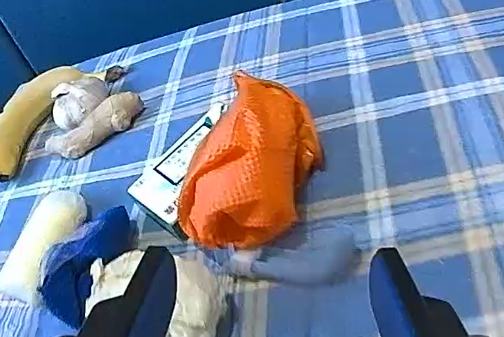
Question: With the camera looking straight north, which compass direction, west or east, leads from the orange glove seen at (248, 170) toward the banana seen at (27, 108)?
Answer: west

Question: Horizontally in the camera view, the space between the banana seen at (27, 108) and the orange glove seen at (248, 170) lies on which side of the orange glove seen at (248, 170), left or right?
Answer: left

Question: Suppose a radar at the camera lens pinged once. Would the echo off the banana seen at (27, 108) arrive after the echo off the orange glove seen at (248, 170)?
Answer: yes

